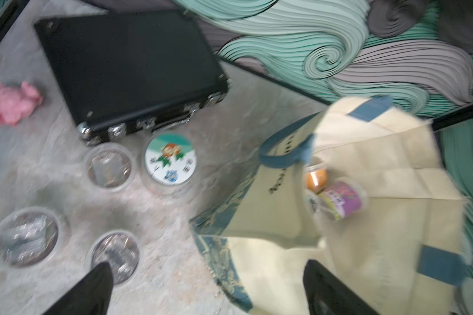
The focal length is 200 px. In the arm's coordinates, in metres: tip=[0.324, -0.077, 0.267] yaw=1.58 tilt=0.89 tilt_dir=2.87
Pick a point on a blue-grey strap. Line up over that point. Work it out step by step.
Blue-grey strap: pixel (434, 260)
Spot straight below the gripper: (157, 247)
Offset right in the picture ≈ 0.347 m
Offset up in the picture ≈ -0.015 m
Picture right, in the arm's axes = (cos(yaw), sin(yaw)) = (cos(1.58), sin(1.58)) = (-0.009, 1.000)
Picture up, in the arm's axes = (-sin(yaw), cos(yaw)) = (-1.000, -0.009)
Move = offset right × picture right + offset up × picture up = 0.347 × (-0.009, 1.000) + (-0.015) × (-1.000, -0.009) = (0.012, 0.347) m
Target = tip + move = (0.324, -0.077) + (0.012, 0.347) = (0.336, 0.270) m
Length of the move = √(0.012² + 0.347²) = 0.347 m
Lined up already (within 0.02 m)? 0.347 ≥ 0.02, so no
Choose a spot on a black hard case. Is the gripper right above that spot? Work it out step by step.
Black hard case: pixel (134, 65)
Spot straight below the gripper: (157, 247)
Offset right in the picture ≈ -0.068 m
Offset up in the picture ≈ 0.275 m
Picture right, in the arm's axes = (cos(yaw), sin(yaw)) = (cos(1.58), sin(1.58)) = (-0.009, 1.000)
Picture up, in the arm's axes = (-sin(yaw), cos(yaw)) = (-1.000, -0.009)
Move = offset right × picture right + offset up × picture up = -0.068 × (-0.009, 1.000) + 0.275 × (-1.000, -0.009) = (-0.274, -0.070) m
Target = tip + move = (0.324, -0.077) + (-0.274, -0.070) = (0.050, -0.147) m
Length of the move = √((-0.274)² + (-0.070)²) = 0.283 m
Lined up (within 0.02 m)? 0.283 ≥ 0.02, so no
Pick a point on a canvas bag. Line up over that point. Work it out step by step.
Canvas bag: pixel (256, 244)
Spot straight below the gripper: (157, 247)
Offset right in the picture ≈ 0.095 m
Offset up in the picture ≈ 0.006 m
Picture right, in the arm's axes = (cos(yaw), sin(yaw)) = (cos(1.58), sin(1.58)) = (-0.009, 1.000)
Picture up, in the arm's axes = (-sin(yaw), cos(yaw)) = (-1.000, -0.009)
Move = offset right × picture right + offset up × picture up = 0.095 × (-0.009, 1.000) + 0.006 × (-1.000, -0.009) = (-0.007, 0.095) m
Target = tip + move = (0.324, -0.077) + (-0.007, 0.095) = (0.317, 0.018) m
Length of the move = √((-0.007)² + 0.095²) = 0.095 m
Lined up already (within 0.02 m)? 0.095 ≥ 0.02, so no
